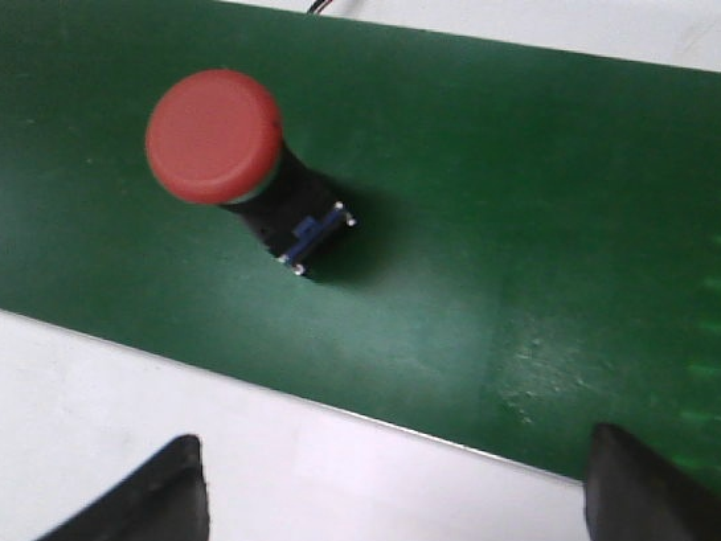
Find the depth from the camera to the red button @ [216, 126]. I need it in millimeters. 164
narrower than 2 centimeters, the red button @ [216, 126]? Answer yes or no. No
